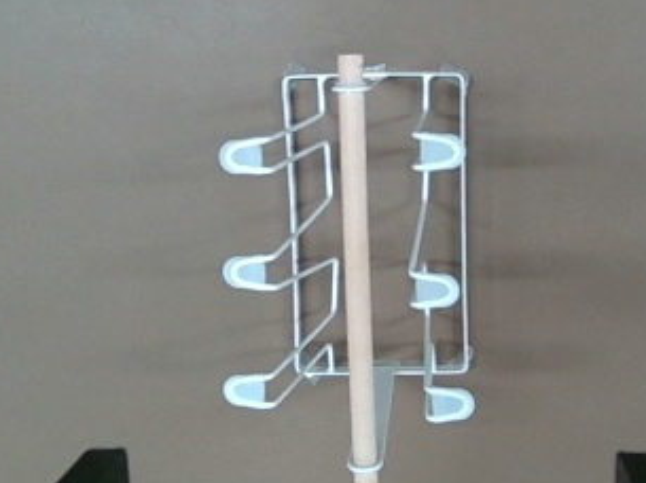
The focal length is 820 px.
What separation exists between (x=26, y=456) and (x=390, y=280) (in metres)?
0.332

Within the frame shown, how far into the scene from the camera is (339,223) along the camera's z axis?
2.058 ft

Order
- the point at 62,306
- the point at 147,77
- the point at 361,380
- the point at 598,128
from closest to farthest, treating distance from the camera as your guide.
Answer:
the point at 361,380 < the point at 598,128 < the point at 147,77 < the point at 62,306

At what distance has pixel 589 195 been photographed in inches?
23.38

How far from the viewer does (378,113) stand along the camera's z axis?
60.2cm

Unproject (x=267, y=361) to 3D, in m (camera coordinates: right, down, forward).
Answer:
(-0.041, 0.093, 0.660)

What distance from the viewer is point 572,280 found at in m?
0.610

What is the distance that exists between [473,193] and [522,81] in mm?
91

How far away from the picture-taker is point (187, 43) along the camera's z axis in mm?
613

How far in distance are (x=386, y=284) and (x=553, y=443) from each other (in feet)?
0.605

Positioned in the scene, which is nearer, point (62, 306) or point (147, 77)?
point (147, 77)

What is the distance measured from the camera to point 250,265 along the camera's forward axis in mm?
480

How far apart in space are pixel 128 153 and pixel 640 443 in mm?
456

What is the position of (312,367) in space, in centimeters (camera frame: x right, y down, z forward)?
(-0.7, 9.7, 65.0)

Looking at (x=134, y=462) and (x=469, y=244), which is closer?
(x=469, y=244)

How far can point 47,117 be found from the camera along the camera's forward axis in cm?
64.1

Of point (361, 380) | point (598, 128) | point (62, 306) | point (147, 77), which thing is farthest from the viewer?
point (62, 306)

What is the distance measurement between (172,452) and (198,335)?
0.101 m

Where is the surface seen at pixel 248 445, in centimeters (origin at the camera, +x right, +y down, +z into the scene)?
(-5.7, 16.2, 67.8)

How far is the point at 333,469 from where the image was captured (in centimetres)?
67.3

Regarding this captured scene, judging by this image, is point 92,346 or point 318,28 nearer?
point 318,28

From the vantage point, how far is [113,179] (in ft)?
2.114

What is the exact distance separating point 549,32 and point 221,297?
319 mm
